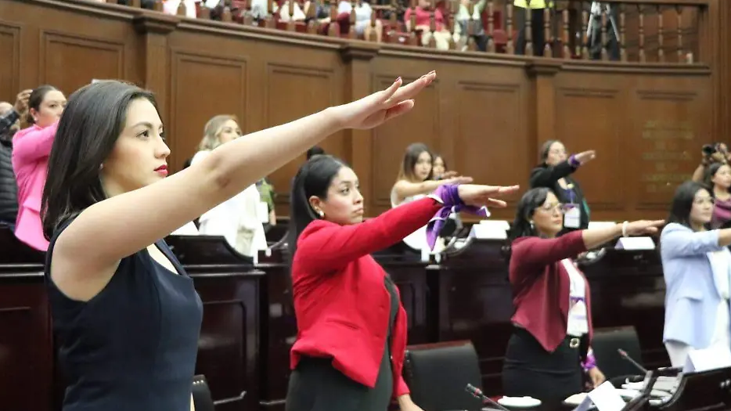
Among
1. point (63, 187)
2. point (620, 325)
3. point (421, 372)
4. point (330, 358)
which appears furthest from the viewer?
point (620, 325)

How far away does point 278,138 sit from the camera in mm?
1063

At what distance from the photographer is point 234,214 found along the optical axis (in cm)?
494

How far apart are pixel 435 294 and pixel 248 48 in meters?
3.01

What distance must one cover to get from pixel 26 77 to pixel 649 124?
583 centimetres

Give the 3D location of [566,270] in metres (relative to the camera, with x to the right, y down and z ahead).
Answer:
(0.78, 0.25, 3.58)

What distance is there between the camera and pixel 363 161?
26.7ft

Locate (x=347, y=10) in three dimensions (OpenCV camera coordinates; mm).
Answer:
(-156, -1731, 8165)

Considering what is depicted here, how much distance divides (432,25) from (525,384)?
5774mm

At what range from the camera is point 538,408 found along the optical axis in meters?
2.95

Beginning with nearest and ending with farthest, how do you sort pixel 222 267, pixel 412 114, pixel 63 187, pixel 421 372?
pixel 63 187 < pixel 421 372 < pixel 222 267 < pixel 412 114

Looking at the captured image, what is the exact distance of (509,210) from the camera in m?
8.67

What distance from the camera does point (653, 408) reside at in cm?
255

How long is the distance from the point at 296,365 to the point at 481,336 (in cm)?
344

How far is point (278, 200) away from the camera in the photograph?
7696 mm

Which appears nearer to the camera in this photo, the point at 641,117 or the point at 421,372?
the point at 421,372

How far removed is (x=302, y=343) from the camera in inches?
91.3

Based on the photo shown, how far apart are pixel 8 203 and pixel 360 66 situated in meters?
4.28

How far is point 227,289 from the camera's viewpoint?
4.43 meters

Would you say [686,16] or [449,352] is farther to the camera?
[686,16]

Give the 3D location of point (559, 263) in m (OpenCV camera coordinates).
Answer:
(0.76, 0.22, 3.57)

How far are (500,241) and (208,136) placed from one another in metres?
1.98

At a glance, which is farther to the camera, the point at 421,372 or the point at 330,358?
the point at 421,372
